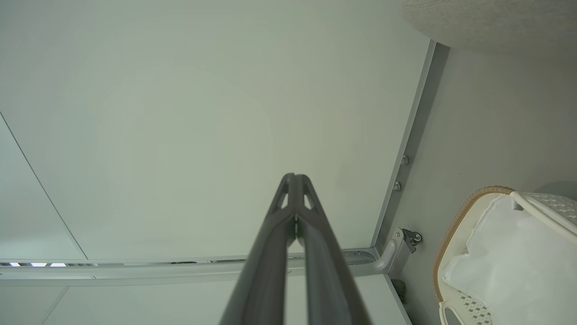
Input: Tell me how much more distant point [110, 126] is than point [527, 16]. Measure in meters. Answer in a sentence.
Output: The difference in camera distance, point [110, 126] minus point [527, 16], is 0.435 metres.
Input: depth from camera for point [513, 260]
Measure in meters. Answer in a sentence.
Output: The depth at point [513, 260] is 0.377 metres.
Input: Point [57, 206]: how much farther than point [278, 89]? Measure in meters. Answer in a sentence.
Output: The depth of point [57, 206] exceeds that of point [278, 89] by 0.099 metres.
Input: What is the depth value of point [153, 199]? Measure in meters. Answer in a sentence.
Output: Along the camera's viewing axis, point [153, 199] is 0.717 metres out.
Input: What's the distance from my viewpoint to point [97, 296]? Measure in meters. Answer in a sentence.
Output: From where the picture was taken, point [97, 296] is about 0.708 metres away.
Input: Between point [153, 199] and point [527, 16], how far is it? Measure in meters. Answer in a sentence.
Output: Taking depth into account, point [527, 16] and point [153, 199] are 0.867 metres apart.
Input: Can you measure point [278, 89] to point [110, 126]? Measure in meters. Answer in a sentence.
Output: Going straight from point [278, 89] to point [110, 126] covers 0.468 metres.
